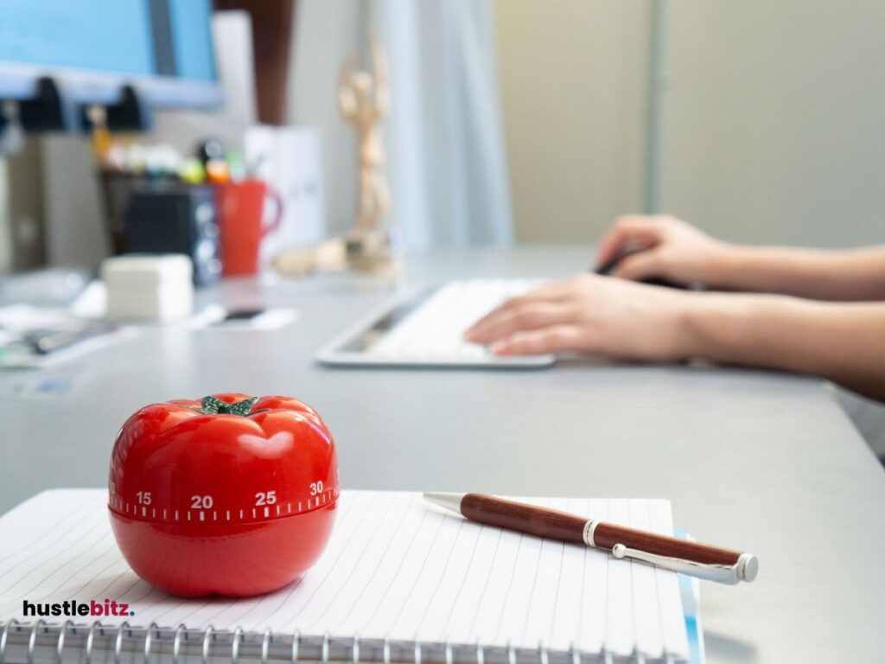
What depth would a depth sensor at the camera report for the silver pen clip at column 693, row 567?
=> about 53.4 cm
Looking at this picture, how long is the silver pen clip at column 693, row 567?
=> about 4.8 cm
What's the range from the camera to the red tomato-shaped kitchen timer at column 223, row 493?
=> about 52.4 cm
